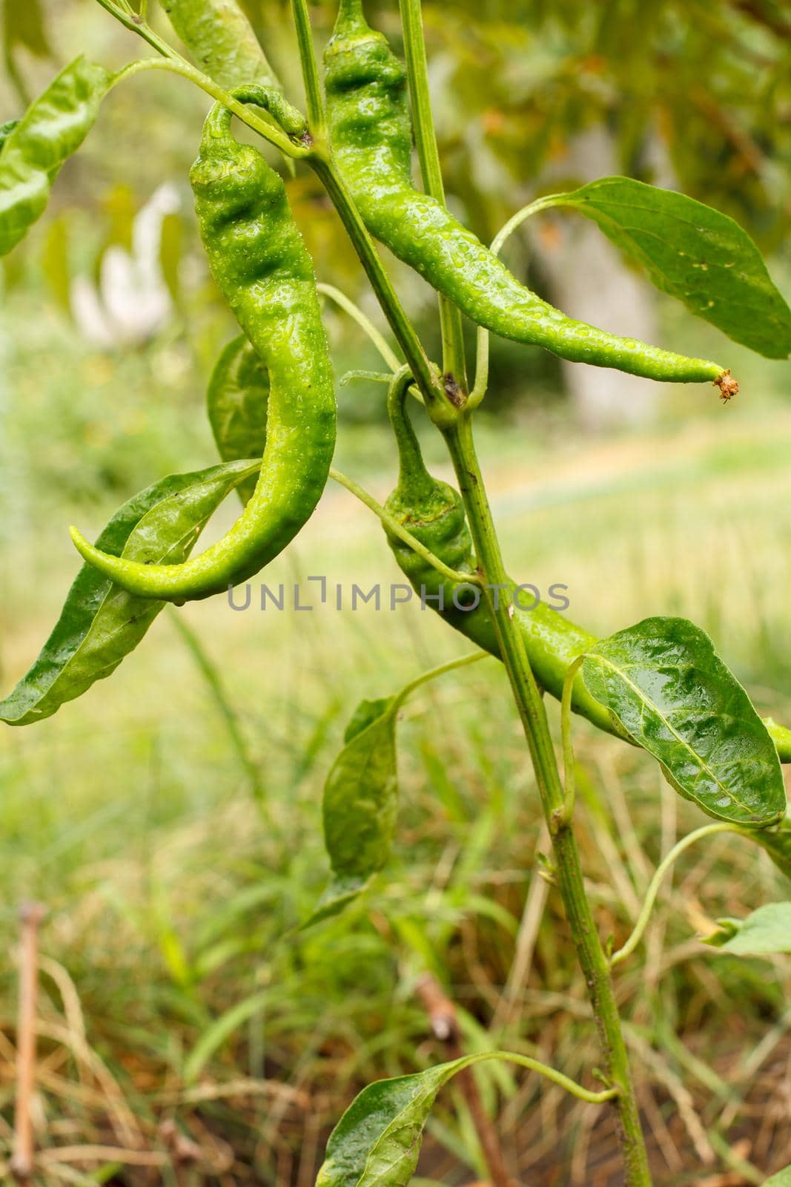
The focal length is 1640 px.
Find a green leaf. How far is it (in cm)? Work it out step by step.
Pixel: (363, 794)
Edge pixels: (351, 878), (375, 702)
Span in pixels = √((375 - 351)² + (878 - 702)²) = 178 px
Physical span ≈ 5.1 cm
Depth = focal length × physical span / span in pixels = 1640 × 5.1 / 178 = 47.0 cm
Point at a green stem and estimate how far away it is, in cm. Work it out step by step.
Pixel: (379, 282)
Edge pixels: (316, 151), (440, 419)
Span in pixels = √((440 - 316)² + (419 - 151)²) = 295 px
Physical span ≈ 6.8 cm
Depth = focal length × physical span / span in pixels = 1640 × 6.8 / 295 = 37.8 cm
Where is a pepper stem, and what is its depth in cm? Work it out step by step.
Pixel: (407, 443)
Edge pixels: (396, 372), (417, 502)
Span in pixels = √((417 - 396)² + (502 - 372)²) = 132 px
Physical span ≈ 3.3 cm
Depth = focal length × physical span / span in pixels = 1640 × 3.3 / 132 = 41.0 cm
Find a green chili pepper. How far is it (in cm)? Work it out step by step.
Pixel: (285, 350)
Edge pixels: (242, 579), (267, 98)
Span in pixels = √((267 - 242)² + (579 - 98)²) = 482 px
Physical span ≈ 10.9 cm
Depth = focal length × physical span / span in pixels = 1640 × 10.9 / 482 = 37.1 cm
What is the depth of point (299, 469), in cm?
37.1
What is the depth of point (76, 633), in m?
0.39
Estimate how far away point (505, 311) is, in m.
0.37
